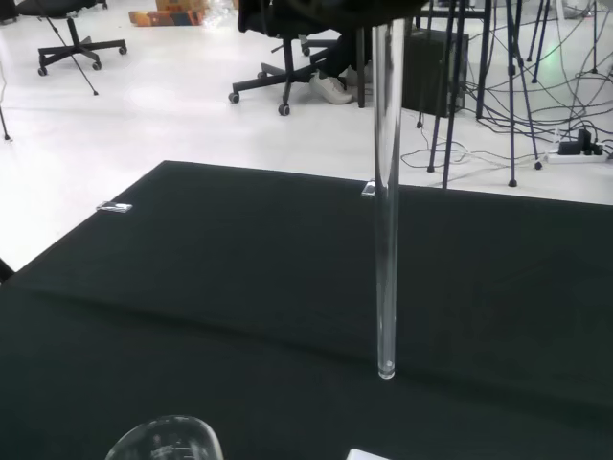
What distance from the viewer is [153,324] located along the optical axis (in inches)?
22.97

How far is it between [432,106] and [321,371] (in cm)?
228.9

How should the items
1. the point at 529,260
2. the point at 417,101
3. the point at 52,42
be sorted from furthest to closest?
1. the point at 52,42
2. the point at 417,101
3. the point at 529,260

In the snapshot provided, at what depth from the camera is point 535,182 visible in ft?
7.21

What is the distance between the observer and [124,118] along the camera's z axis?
301.9 centimetres

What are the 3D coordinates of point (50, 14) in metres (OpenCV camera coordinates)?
(-1.516, -1.268, 3.460)

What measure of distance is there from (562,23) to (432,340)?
390.9 centimetres

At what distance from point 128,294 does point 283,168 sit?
1812 millimetres

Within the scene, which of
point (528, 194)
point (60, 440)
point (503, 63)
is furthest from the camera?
point (503, 63)

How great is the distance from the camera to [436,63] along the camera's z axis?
2.47 meters

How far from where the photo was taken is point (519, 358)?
51.0 cm

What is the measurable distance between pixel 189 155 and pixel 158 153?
0.15 metres

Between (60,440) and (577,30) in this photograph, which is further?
(577,30)

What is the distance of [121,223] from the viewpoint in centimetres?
75.9

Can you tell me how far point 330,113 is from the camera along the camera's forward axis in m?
2.88

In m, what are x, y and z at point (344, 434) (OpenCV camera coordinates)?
(0.027, 0.158, 0.456)

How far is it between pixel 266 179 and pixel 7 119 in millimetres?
2804

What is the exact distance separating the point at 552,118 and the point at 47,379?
2.62 meters

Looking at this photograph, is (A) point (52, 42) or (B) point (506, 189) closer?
(B) point (506, 189)

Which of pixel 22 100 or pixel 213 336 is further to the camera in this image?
pixel 22 100

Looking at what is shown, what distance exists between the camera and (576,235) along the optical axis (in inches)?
26.14

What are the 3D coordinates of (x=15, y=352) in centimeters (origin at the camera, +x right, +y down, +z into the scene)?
(-28.0, 11.6, 56.4)

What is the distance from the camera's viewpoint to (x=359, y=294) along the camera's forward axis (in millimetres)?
600
